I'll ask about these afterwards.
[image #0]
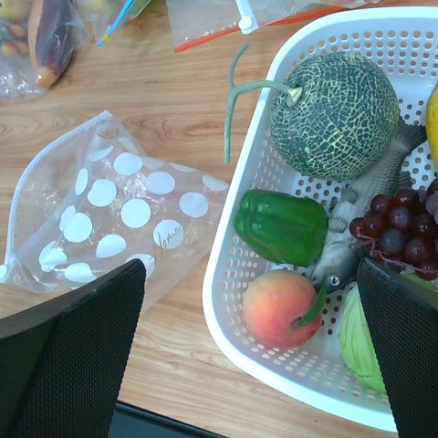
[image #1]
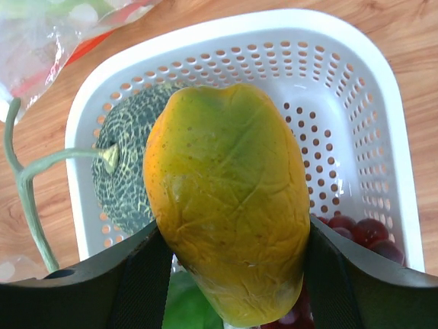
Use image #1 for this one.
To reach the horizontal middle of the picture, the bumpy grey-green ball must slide right.
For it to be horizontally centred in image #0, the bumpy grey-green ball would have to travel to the left.
